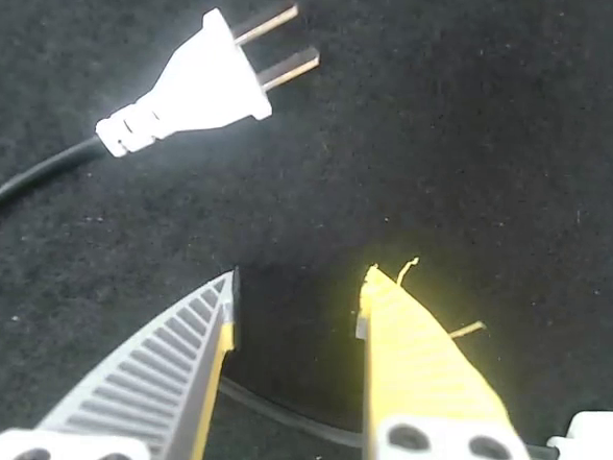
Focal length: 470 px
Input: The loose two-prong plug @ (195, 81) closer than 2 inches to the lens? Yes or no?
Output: no
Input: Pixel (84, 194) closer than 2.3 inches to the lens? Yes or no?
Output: no
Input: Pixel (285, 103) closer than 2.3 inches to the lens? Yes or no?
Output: no
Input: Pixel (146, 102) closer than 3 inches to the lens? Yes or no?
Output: no
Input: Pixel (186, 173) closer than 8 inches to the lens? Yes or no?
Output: yes
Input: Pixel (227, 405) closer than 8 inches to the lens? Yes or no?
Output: yes
